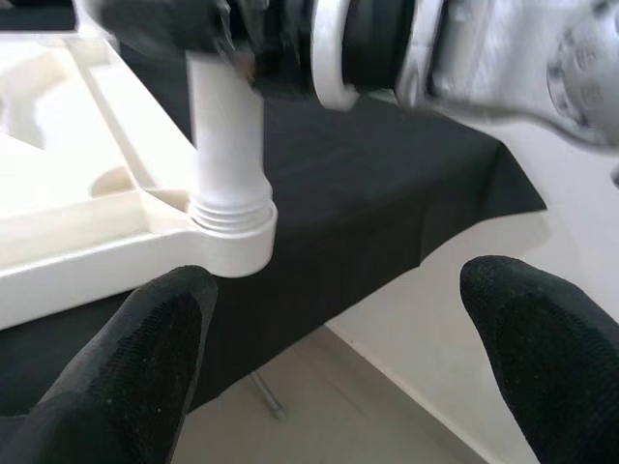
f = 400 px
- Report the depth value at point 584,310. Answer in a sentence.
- The camera is 70 mm from point 584,310.
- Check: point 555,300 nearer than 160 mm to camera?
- Yes.
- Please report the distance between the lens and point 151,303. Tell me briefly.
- Depth: 75 mm.
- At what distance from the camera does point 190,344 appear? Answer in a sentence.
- It's about 82 mm away.
